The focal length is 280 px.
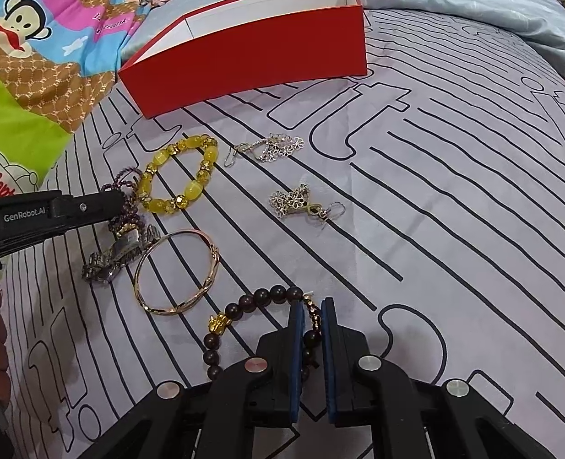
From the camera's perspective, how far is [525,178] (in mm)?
126

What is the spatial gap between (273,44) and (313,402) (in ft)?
0.789

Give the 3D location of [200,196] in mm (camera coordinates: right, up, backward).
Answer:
(-55, 22, -184)

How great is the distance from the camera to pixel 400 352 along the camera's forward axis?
0.106 m

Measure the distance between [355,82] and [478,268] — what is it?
17.3cm

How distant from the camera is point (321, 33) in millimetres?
182

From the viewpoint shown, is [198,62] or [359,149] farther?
[198,62]

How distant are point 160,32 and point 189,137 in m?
0.191

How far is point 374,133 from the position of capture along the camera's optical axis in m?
0.173

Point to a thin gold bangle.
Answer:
[178, 271]

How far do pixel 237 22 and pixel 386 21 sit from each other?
20.1 cm

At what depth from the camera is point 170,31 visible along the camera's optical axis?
28.4 centimetres

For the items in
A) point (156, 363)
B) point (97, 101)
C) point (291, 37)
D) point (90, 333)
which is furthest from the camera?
point (97, 101)

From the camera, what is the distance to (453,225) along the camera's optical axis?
0.419 ft

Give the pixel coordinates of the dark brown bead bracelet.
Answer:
(247, 316)

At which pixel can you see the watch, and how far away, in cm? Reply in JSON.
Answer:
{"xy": [118, 252], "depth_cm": 16.6}

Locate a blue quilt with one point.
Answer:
(494, 0)

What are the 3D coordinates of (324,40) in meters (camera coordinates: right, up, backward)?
(0.029, 0.150, -0.187)

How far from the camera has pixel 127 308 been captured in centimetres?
15.5

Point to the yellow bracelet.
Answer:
(181, 179)

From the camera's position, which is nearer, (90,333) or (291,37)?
(90,333)

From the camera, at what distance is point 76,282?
0.179 metres
